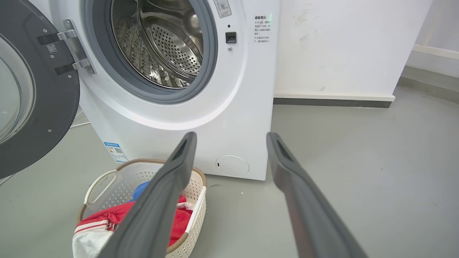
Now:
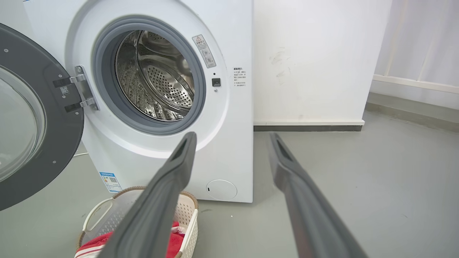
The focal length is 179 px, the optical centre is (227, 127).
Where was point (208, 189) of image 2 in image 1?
[217, 164]
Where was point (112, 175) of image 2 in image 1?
[117, 145]
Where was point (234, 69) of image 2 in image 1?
[256, 18]
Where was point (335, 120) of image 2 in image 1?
[362, 95]
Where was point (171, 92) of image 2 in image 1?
[178, 57]
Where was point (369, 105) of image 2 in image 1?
[402, 79]
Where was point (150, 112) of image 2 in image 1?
[156, 79]
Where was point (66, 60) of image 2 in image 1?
[53, 12]
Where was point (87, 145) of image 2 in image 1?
[87, 113]
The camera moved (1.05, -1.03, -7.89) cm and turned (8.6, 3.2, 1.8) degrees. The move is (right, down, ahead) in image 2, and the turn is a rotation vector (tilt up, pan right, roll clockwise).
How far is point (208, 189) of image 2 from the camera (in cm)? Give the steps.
Match in image 1: (217, 164)
Lens distortion: small
With the camera's turn undone = (217, 164) rotated by (-8.6, -3.2, -1.8) degrees = (208, 194)
Shift in y = 194 - 189 = 5 px, too small to triangulate
Depth ≈ 65.8 cm
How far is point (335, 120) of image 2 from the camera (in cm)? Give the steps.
Match in image 1: (362, 95)
Lens distortion: small
With the camera's turn undone = (362, 95) rotated by (-8.6, -3.2, -1.8) degrees = (344, 119)
Shift in x = 344 - 335 = 9 px, too small to triangulate
Depth ≈ 107.4 cm
